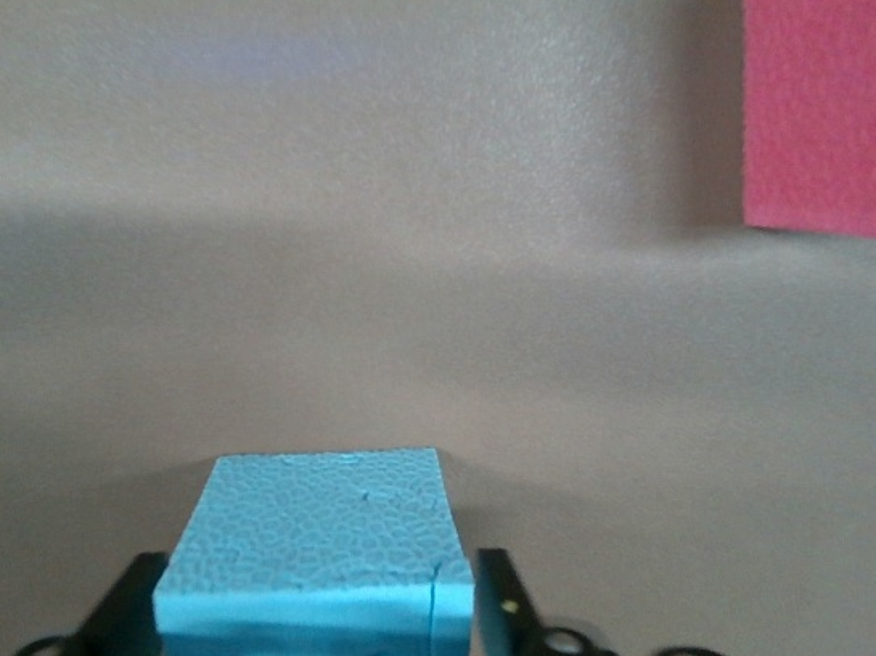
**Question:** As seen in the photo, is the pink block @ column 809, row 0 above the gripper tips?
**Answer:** yes

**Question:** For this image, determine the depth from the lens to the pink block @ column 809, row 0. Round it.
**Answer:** 12 cm

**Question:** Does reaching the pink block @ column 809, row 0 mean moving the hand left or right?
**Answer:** right

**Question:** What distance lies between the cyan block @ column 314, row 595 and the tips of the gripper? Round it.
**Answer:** 5 cm

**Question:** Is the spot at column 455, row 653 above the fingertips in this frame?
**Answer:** no

